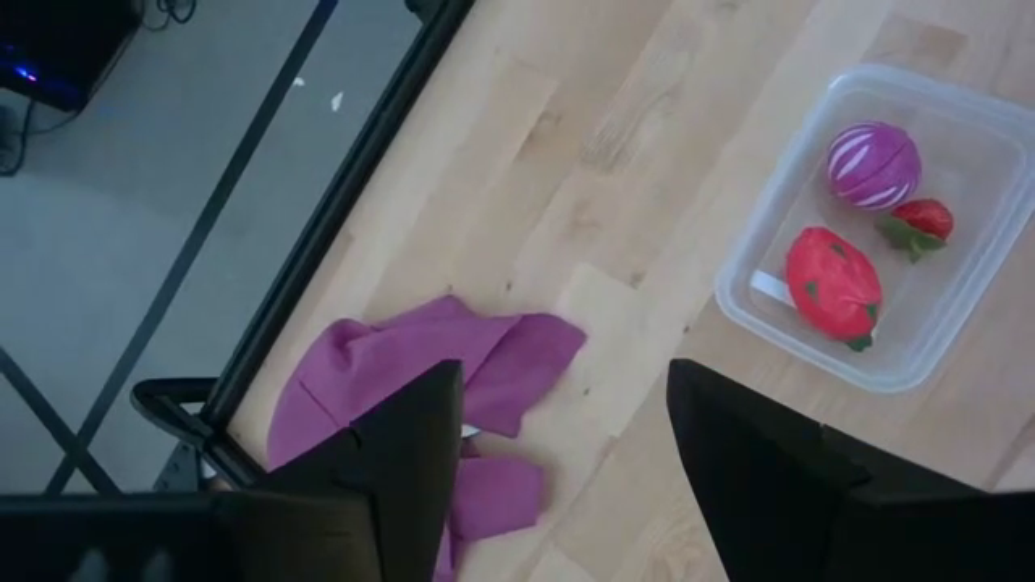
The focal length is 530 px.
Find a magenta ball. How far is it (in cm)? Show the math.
Position in the image: (875, 156)
Edges: (874, 122), (874, 209)
Size in the image = 209 - 122 = 87 px
Real size: about 5.1 cm
Distance from the camera = focal length * real size / size in the image = 530 * 5.1 / 87 = 31.1 cm
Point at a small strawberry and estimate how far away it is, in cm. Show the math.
Position in the image: (917, 225)
Edges: (905, 204), (931, 251)
Size in the image = sqrt((931 - 905)^2 + (251 - 204)^2) = 54 px
Real size: about 3.2 cm
Distance from the camera = focal length * real size / size in the image = 530 * 3.2 / 54 = 31.4 cm
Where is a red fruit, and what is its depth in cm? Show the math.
Position in the image: (832, 274)
Edges: (811, 324), (860, 252)
Size in the image = sqrt((860 - 811)^2 + (324 - 252)^2) = 87 px
Real size: about 5.0 cm
Distance from the camera = focal length * real size / size in the image = 530 * 5.0 / 87 = 30.5 cm
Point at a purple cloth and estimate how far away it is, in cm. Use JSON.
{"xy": [515, 350], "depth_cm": 38.9}
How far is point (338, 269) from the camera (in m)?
0.47
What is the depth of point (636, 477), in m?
0.37
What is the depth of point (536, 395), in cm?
38.9
